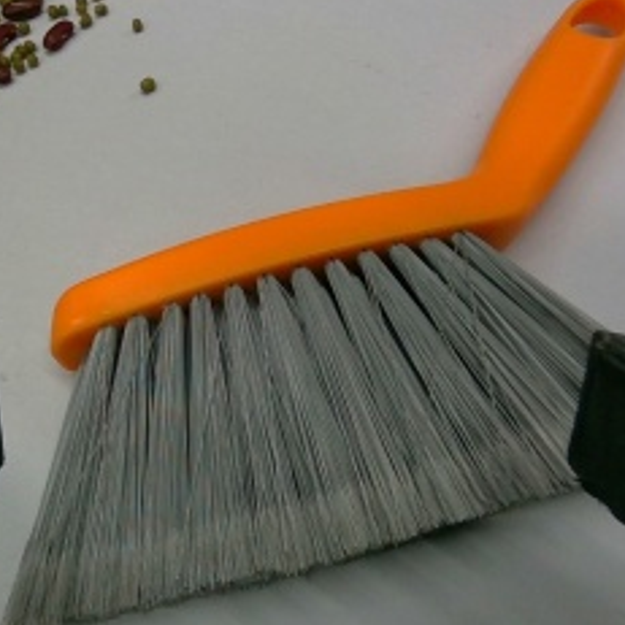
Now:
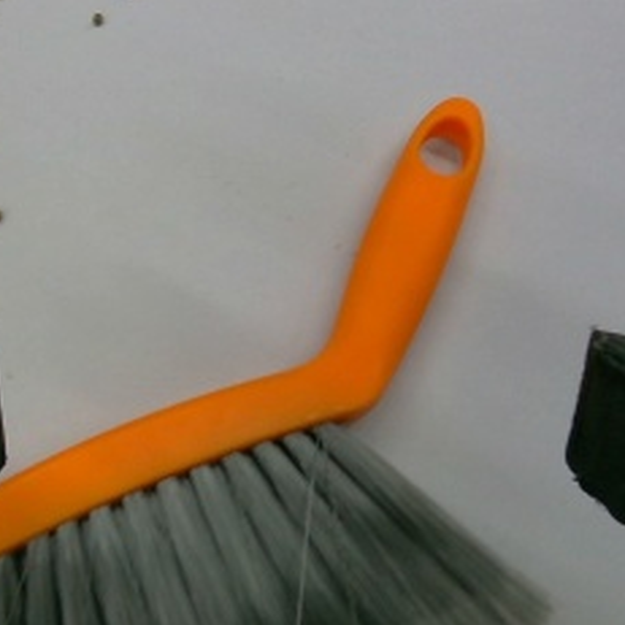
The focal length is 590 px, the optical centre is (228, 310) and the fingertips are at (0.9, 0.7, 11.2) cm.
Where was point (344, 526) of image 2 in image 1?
[486, 326]
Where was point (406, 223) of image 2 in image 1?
[556, 76]
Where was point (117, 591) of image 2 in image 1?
[243, 353]
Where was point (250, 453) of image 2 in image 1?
[385, 253]
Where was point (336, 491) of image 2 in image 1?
[477, 293]
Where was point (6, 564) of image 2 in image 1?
[141, 321]
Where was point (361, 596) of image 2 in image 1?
[498, 386]
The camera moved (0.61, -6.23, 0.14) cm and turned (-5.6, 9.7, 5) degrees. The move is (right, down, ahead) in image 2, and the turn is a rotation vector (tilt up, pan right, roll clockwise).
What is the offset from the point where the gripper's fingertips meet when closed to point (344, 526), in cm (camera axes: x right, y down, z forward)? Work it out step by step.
Same point in image 1: (486, 326)
Lens distortion: small
With the camera's turn undone = (486, 326) rotated by (5.6, -9.7, -5) degrees = (373, 252)
Disparity in y = 252 - 526 = -274 px
Pixels from centre = 252 - 310 = -58 px
Depth = (focal length * move down - pixels from centre * move ahead) / disparity = (590 * (-6.23) - (-58) * 0.14) / (-274) = (-3675.7 - (-8.12)) / (-274) = -3667.58 / (-274) = 13.4 cm
Right of the camera = (x - centre x) * depth / focal length = (344 - 228) * 13.4 / 590 = 2.6 cm
Down from the camera = (y - centre y) * depth / focal length = (526 - 310) * 13.4 / 590 = 4.9 cm
From the fingertips = (right, down, depth) - fingertips = (2.6, 4.9, 13.4) - (0.9, 0.7, 11.2) = (1.7, 4.2, 2.2) cm
Between the fingers? no
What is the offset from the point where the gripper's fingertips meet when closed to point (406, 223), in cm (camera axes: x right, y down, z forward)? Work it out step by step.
Same point in image 1: (556, 76)
Lens distortion: small
With the camera's turn undone = (556, 76) rotated by (5.6, -9.7, -5) degrees = (424, 3)
Disparity in y = 3 - 223 = -220 px
Pixels from centre = 3 - 310 = -307 px
Depth = (focal length * move down - pixels from centre * move ahead) / disparity = (590 * (-6.23) - (-307) * 0.14) / (-220) = (-3675.7 - (-42.98)) / (-220) = -3632.72 / (-220) = 16.5 cm
Right of the camera = (x - centre x) * depth / focal length = (406 - 228) * 16.5 / 590 = 5.0 cm
Down from the camera = (y - centre y) * depth / focal length = (223 - 310) * 16.5 / 590 = -2.4 cm
From the fingertips = (right, down, depth) - fingertips = (5.0, -2.4, 16.5) - (0.9, 0.7, 11.2) = (4.1, -3.1, 5.3) cm
Between the fingers? no
